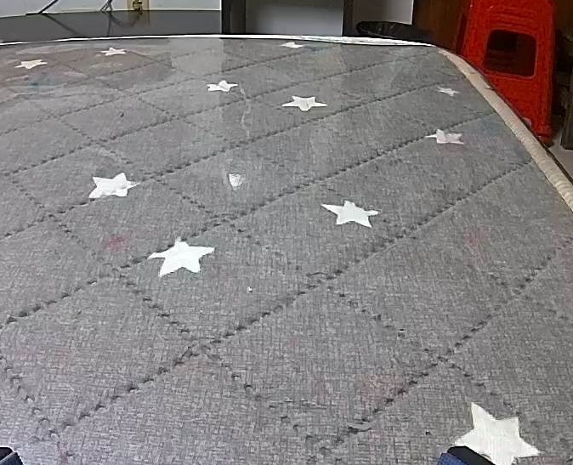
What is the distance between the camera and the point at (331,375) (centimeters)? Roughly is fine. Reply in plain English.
Along the camera's viewing axis, the point at (331,375) is 16 centimeters out.
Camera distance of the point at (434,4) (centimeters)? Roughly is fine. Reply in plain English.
The point at (434,4) is at a depth of 210 centimeters.
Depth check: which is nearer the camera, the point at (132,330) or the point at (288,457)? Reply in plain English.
Of the point at (132,330) and the point at (288,457), the lower depth value goes to the point at (288,457).
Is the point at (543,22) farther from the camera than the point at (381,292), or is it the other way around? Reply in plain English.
Of the point at (543,22) and the point at (381,292), the one sitting further away is the point at (543,22).
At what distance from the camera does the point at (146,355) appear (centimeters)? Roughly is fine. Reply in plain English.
The distance between the lens and the point at (146,355) is 16 centimeters.
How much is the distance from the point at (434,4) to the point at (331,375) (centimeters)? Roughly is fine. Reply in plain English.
The point at (331,375) lies at a distance from the point at (434,4) of about 218 centimeters.
